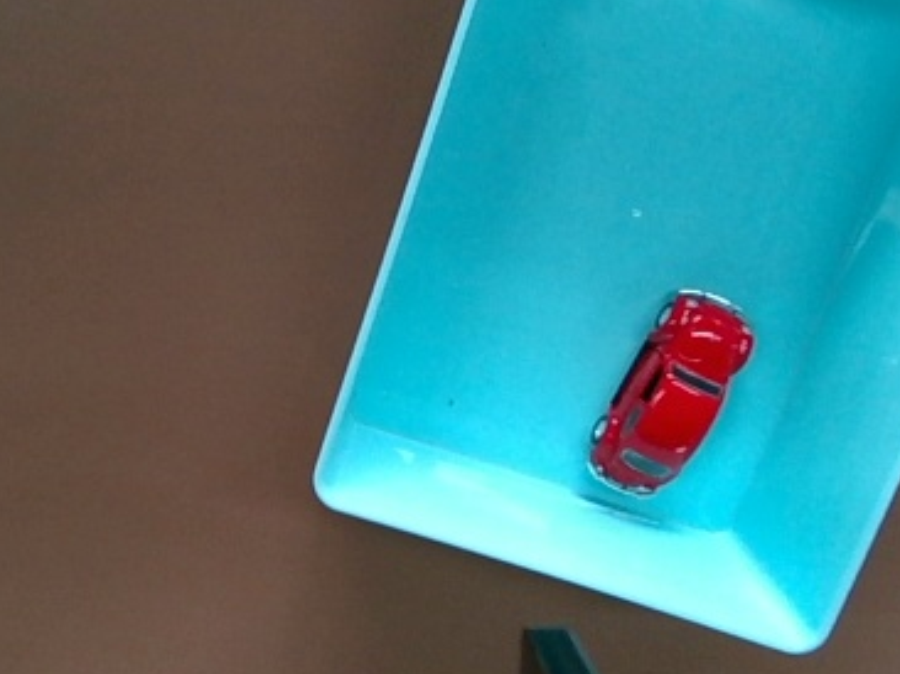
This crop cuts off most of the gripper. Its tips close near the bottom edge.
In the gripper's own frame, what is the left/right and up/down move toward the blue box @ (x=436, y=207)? 0.079 meters right, 0.068 meters up
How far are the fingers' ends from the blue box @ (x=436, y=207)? Approximately 0.356 meters
